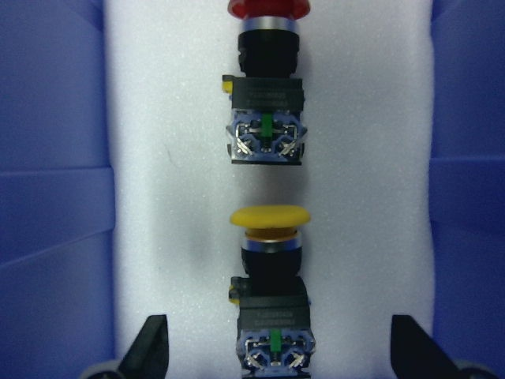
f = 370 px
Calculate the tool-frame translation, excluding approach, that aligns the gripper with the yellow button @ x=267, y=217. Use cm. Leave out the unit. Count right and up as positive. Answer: [-0.7, 4.3]
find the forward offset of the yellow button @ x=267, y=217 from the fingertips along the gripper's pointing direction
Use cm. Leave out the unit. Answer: 1.7
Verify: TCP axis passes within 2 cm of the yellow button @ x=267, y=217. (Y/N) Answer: N
